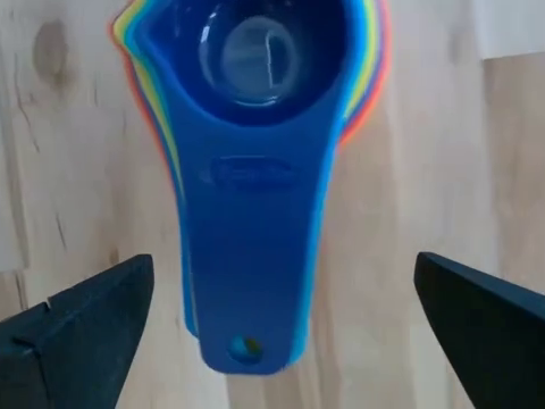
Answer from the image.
Depth reading at the surface at (360, 58) in m? Roughly is fine. 0.10
Distance of the surface at (370, 340) relative to the surface at (313, 375) in m? Roughly is fine. 0.03
Do you see a blue cup anywhere? True or false? True.
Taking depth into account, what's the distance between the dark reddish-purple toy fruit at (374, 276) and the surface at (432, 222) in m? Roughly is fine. Dark reddish-purple toy fruit not visible.
